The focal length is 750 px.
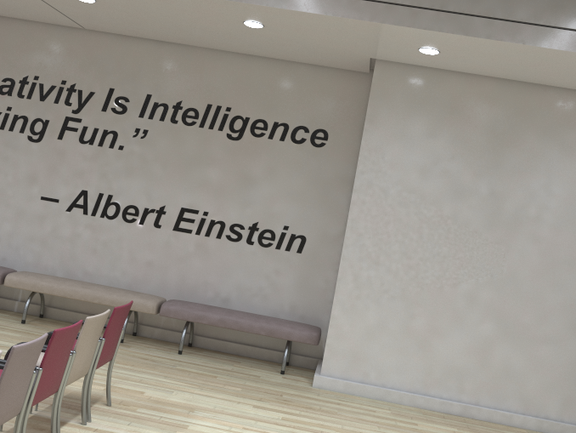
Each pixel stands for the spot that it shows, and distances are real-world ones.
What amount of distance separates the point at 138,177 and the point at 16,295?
6.89 feet

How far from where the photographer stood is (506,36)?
6286 mm

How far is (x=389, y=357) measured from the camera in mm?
7916

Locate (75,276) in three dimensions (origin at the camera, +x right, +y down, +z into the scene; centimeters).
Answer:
(-258, 73, 913)

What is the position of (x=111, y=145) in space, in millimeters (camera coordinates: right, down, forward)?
(-2120, -847, 9076)

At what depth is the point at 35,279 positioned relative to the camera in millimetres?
8615

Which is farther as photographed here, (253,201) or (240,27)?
(253,201)

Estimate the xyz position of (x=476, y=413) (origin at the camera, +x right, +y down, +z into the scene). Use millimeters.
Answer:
(1951, 2034, 7771)

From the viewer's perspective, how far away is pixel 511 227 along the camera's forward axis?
7790 mm

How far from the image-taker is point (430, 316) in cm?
787

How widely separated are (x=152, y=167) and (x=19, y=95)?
6.15 feet

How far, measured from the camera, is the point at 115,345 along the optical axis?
602 cm

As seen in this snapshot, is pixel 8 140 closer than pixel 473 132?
No

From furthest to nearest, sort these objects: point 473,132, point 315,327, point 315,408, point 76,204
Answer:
point 76,204, point 315,327, point 473,132, point 315,408

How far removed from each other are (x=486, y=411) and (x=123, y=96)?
546 cm

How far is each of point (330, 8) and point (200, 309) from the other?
3708mm

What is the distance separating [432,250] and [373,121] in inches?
58.5

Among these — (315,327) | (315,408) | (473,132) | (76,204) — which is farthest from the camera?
(76,204)

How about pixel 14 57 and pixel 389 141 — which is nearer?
pixel 389 141

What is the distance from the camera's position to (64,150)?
9.14 m

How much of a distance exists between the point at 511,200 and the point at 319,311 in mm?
2549

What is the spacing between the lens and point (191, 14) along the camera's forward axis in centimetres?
727

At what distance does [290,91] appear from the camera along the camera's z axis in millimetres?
8857
